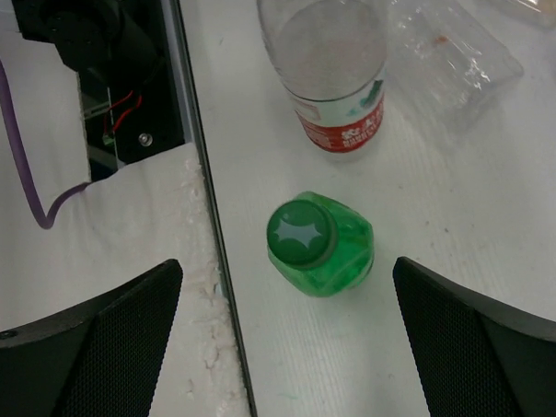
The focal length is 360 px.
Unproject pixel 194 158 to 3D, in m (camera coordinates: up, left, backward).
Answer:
(0.047, 0.079, -0.350)

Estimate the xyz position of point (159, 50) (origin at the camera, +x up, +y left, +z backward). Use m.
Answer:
(0.159, 0.119, -0.368)

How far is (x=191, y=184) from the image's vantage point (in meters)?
0.346

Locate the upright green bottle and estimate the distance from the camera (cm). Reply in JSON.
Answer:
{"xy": [320, 246], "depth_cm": 14.9}

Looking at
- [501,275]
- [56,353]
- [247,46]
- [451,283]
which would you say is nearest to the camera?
[56,353]

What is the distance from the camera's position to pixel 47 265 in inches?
14.80

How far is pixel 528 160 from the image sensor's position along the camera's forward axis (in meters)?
0.275

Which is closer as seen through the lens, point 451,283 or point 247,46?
point 451,283

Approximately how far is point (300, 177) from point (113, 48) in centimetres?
18.9

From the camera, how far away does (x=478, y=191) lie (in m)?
0.281

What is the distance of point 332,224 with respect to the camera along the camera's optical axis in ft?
0.499

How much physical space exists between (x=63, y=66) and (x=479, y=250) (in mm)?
469

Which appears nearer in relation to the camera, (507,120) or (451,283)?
(451,283)

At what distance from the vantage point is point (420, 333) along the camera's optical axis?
0.117 metres

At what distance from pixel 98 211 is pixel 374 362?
0.975 ft

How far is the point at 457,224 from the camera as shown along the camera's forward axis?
0.281 m

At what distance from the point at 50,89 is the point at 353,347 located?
1.393 feet

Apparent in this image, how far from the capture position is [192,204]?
342 millimetres
